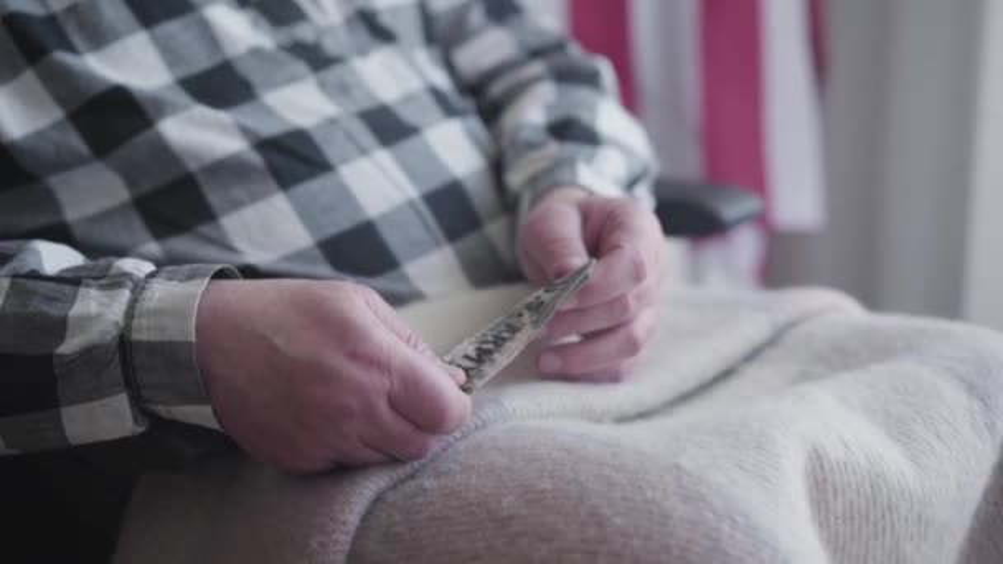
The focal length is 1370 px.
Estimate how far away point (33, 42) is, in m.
0.76
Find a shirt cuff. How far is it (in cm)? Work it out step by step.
Position in the image: (170, 343)
Edges: (167, 418), (174, 267)
Size in the image = √((174 − 167)² + (418 − 267)²) = 151 px
True size ≈ 7.3 cm
Depth = focal length × true size ÷ size in the image = 1370 × 7.3 ÷ 151 = 66.2 cm
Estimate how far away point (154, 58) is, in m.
0.80
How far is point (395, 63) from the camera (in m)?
0.93
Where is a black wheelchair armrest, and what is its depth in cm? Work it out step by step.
Position in the image: (701, 206)
Edges: (655, 205), (762, 210)
Size in the image = √((762 − 655)² + (210 − 205)²) = 107 px
True size ≈ 8.0 cm
Depth = focal length × true size ÷ size in the image = 1370 × 8.0 ÷ 107 = 102.4 cm
